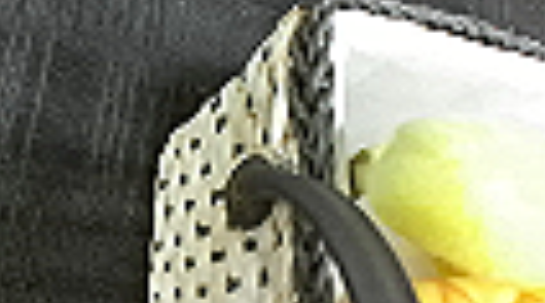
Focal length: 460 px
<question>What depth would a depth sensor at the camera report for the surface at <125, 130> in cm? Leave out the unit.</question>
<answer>30.5</answer>
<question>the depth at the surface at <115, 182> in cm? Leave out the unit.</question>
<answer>29.0</answer>
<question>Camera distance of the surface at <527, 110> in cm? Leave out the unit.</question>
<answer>28.8</answer>
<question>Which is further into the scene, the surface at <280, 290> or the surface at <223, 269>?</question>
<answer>surface at <223, 269></answer>
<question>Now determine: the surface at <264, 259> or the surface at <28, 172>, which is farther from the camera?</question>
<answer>surface at <28, 172></answer>
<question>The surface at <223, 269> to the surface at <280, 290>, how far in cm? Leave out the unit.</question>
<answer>4.9</answer>
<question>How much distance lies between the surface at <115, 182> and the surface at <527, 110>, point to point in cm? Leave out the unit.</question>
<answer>25.4</answer>
